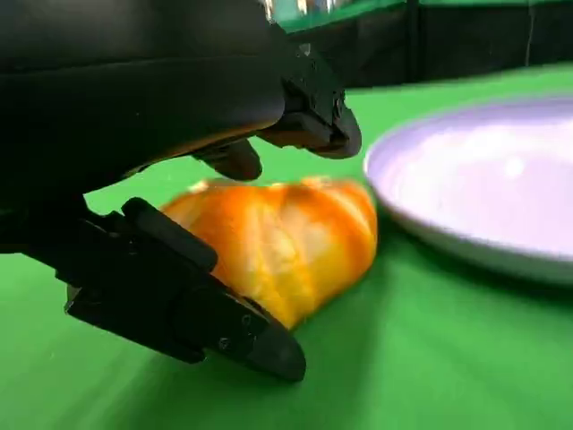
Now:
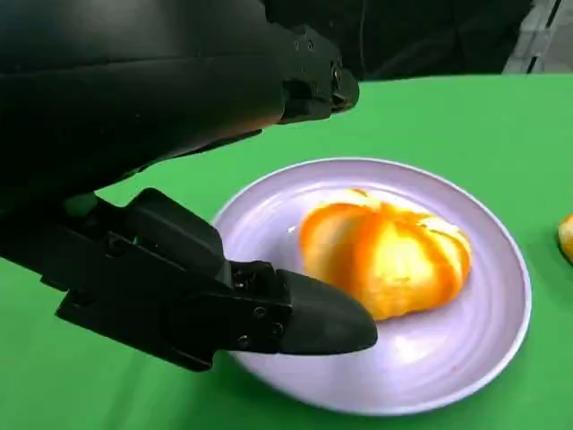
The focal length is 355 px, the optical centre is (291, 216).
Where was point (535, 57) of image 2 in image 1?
out of view
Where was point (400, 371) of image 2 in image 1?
out of view
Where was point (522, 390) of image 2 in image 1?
out of view
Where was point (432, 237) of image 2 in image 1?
out of view
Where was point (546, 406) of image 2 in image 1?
out of view
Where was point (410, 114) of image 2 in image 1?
out of view
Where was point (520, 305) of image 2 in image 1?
out of view
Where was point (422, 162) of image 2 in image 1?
out of view
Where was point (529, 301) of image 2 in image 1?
out of view
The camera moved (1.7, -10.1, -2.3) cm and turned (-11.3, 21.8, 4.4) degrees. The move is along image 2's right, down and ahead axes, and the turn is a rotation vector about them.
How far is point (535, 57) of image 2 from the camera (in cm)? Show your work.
Same point in image 1: out of view, so can't triangulate
Depth ~ 90.3 cm
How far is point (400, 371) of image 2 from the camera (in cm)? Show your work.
Same point in image 1: out of view, so can't triangulate
Depth ~ 18.7 cm
